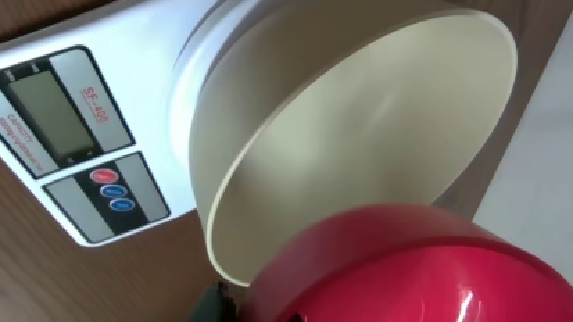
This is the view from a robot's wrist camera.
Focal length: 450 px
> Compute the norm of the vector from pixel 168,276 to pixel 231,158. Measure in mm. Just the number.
257
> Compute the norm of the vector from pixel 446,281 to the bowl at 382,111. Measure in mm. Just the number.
188
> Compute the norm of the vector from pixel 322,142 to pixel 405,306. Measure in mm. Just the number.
189
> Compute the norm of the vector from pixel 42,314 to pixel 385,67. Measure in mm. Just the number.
301
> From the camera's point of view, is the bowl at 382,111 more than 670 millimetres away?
no
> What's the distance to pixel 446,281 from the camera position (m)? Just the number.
0.105
